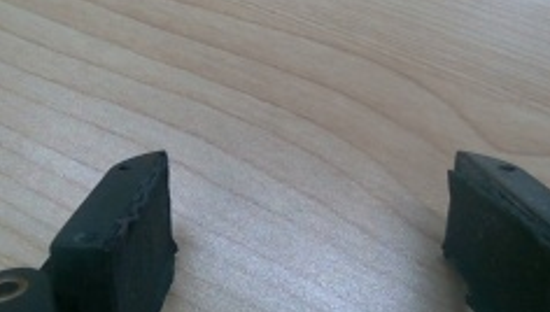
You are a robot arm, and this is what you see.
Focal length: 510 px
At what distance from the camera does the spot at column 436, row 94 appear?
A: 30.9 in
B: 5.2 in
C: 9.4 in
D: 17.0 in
B
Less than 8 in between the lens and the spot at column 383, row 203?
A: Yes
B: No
A
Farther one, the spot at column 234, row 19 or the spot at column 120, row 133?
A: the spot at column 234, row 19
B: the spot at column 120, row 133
A
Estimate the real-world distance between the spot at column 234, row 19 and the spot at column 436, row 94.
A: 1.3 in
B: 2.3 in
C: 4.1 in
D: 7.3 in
B
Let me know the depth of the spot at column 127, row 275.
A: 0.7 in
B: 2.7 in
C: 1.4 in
B
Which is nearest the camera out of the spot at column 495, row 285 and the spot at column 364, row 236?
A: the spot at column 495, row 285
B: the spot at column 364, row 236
A
